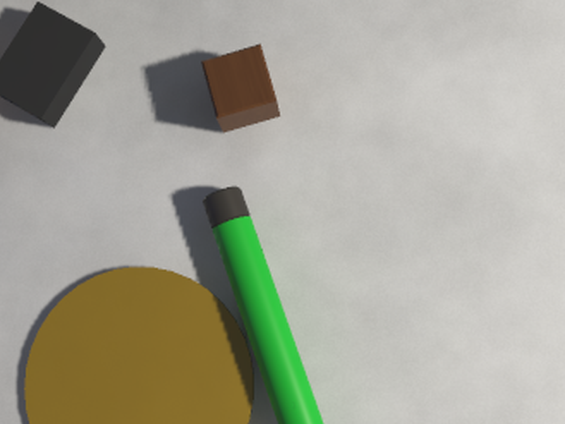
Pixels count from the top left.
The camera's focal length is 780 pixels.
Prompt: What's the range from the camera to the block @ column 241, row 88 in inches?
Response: 12.0 in

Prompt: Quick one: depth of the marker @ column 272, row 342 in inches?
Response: 11.7 in

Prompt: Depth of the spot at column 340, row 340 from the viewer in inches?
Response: 12.3 in

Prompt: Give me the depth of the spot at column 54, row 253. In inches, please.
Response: 12.7 in

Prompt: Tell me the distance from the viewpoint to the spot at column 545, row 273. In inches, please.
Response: 12.3 in

